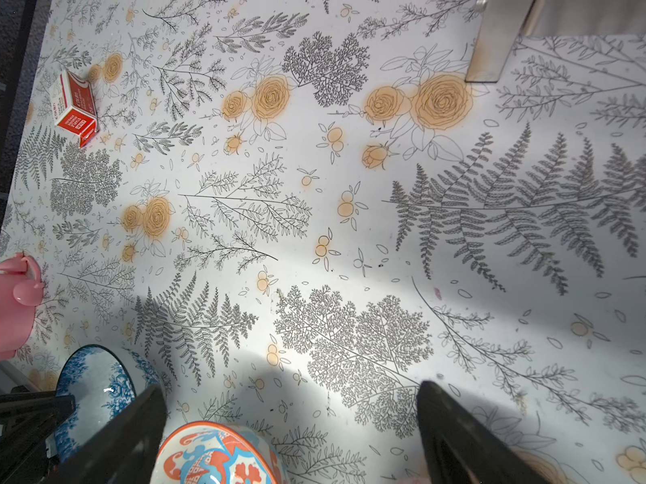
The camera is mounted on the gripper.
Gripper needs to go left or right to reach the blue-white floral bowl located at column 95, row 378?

Left

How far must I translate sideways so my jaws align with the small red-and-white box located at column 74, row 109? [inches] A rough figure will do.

11 inches left

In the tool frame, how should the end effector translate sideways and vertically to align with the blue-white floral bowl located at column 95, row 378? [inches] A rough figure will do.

8 inches left, then 6 inches down

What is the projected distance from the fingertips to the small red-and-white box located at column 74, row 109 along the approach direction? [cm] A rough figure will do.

31 centimeters

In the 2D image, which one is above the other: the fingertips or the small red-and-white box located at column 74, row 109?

The small red-and-white box located at column 74, row 109

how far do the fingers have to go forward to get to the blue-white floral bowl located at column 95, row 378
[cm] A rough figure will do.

12 centimeters

